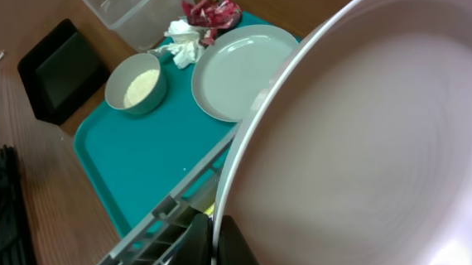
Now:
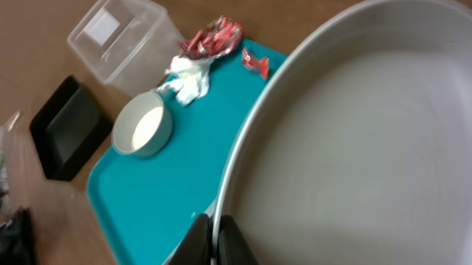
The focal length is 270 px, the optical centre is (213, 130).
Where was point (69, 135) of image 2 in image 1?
[60, 80]
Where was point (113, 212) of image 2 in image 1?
[105, 156]
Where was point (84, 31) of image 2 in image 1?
out of view
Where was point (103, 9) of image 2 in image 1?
out of view
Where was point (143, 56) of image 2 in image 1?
[150, 10]
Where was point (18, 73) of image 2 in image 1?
[7, 8]
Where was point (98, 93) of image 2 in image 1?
[95, 43]
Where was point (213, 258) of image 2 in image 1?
on the gripper
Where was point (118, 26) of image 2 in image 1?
out of view
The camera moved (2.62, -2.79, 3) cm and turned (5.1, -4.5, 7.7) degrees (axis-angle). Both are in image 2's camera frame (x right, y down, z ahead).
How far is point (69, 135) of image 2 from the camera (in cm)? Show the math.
Same point in image 1: (60, 80)
Lens distortion: small
Without the rotation = (60, 80) rotated by (-5.1, 4.5, -7.7) degrees = (85, 124)
Parallax in x = 85 - 69 = 16 px
Pixels from centre = 85 - 213 = -128 px
Depth = (focal length · move right - pixels from centre · move ahead) / parallax = (270 · 2.62 - (-128) · 3) / 16 = (707.4 - (-384)) / 16 = 1091.4 / 16 = 68.2 cm
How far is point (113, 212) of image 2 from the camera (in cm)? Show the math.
Same point in image 1: (105, 156)
Lens distortion: small
Without the rotation = (105, 156) rotated by (-5.1, 4.5, -7.7) degrees = (133, 192)
Parallax in x = 133 - 113 = 20 px
Pixels from centre = 133 - 213 = -80 px
Depth = (focal length · move right - pixels from centre · move ahead) / parallax = (270 · 2.62 - (-80) · 3) / 20 = (707.4 - (-240)) / 20 = 947.4 / 20 = 47.4 cm
